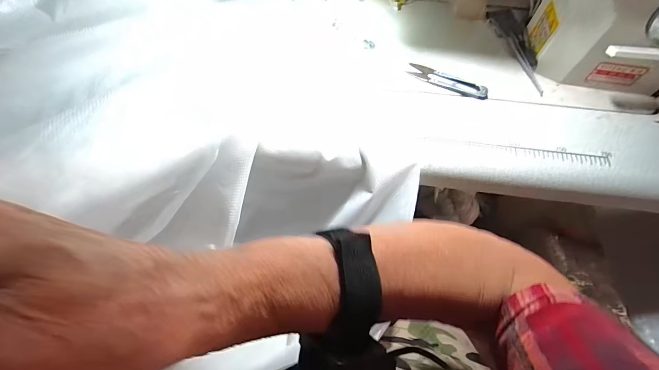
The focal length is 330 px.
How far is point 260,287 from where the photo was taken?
0.135 metres

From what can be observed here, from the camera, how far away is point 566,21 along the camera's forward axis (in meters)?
0.349

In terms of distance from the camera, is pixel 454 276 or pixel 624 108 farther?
pixel 624 108

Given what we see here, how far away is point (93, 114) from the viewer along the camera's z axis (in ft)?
1.195

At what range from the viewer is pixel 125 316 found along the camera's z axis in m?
0.097

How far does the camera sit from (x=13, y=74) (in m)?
0.331

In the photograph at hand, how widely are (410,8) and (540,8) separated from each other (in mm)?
159

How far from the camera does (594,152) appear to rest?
353mm

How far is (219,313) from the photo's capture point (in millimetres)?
120

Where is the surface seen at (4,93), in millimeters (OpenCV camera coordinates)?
(-320, -90, 328)

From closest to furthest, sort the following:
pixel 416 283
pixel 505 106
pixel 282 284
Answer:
1. pixel 282 284
2. pixel 416 283
3. pixel 505 106

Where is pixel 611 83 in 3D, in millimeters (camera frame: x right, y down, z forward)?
(325, -117, 385)

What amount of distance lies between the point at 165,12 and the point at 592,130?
0.499 metres

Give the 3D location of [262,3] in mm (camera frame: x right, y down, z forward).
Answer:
(-83, -225, 414)

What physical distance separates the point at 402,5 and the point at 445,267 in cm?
40.4

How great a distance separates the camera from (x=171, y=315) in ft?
0.346

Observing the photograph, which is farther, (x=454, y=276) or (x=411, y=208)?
(x=411, y=208)

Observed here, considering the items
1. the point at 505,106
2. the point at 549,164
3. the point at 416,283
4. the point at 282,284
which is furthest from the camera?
the point at 505,106

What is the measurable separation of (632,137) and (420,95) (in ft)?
0.753

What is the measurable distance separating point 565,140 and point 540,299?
245 mm

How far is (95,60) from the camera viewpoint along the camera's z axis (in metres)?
0.365

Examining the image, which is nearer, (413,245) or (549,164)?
(413,245)
